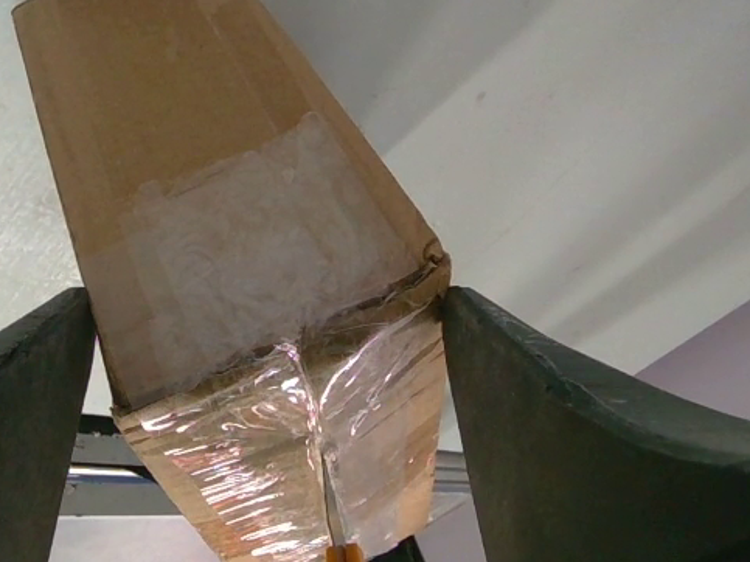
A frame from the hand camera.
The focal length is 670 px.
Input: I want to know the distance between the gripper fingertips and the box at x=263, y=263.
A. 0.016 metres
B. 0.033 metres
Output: A
